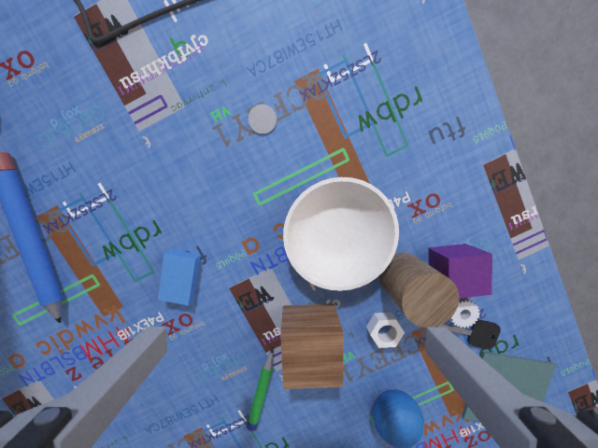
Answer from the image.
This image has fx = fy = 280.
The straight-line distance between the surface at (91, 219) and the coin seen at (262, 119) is 0.165 m.
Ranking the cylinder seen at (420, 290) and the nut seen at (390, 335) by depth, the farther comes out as the nut.
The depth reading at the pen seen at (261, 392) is 0.254 m.
